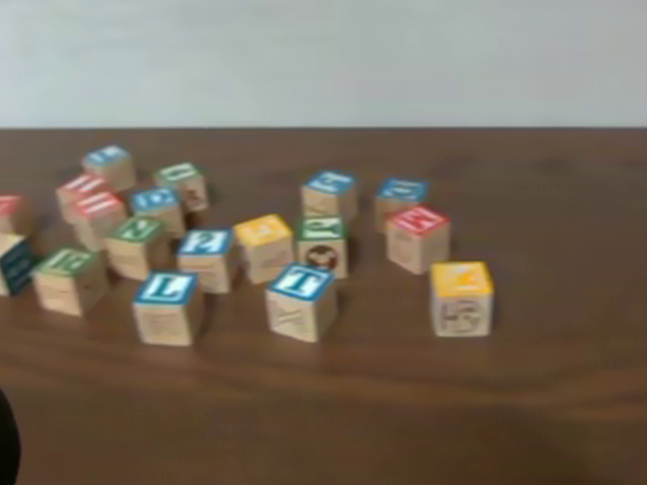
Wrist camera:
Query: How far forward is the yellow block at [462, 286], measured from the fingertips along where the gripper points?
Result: 9.2 inches.
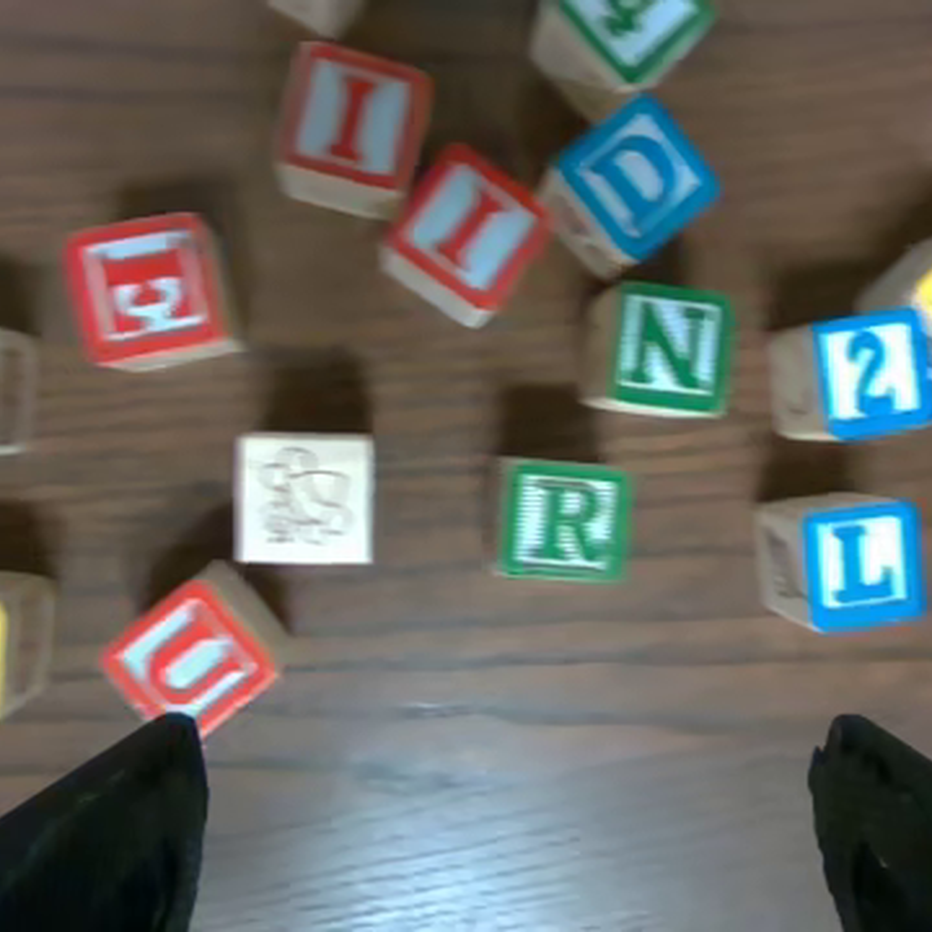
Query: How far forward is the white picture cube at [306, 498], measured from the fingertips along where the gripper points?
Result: 4.0 inches.
